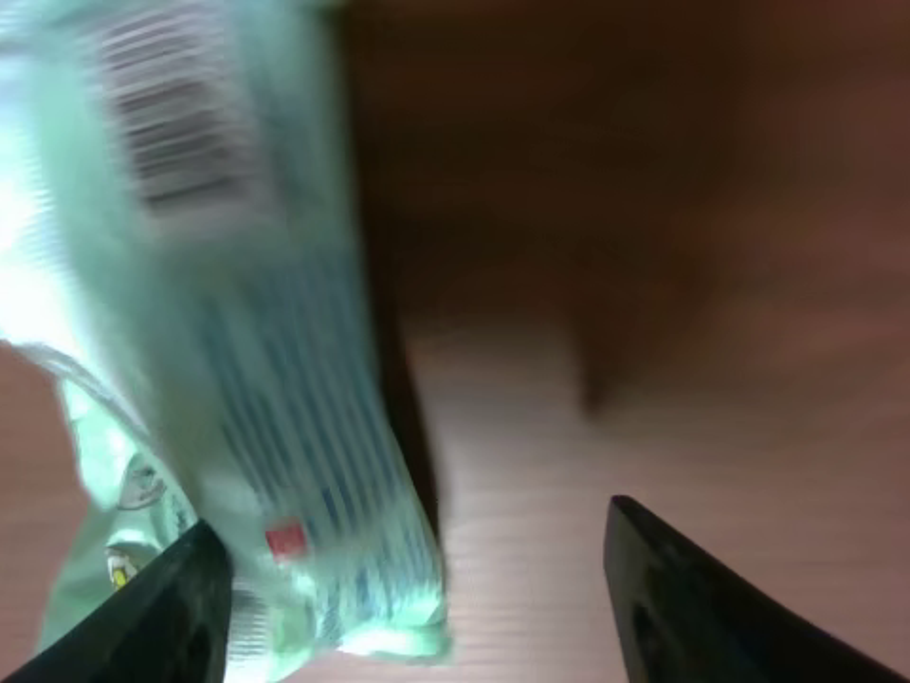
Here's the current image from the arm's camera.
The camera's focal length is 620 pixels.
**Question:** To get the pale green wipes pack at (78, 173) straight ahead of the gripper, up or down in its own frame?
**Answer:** Up

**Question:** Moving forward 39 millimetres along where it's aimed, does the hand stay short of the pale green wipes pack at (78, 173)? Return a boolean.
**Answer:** False

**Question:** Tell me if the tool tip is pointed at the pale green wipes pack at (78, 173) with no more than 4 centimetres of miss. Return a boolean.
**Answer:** False

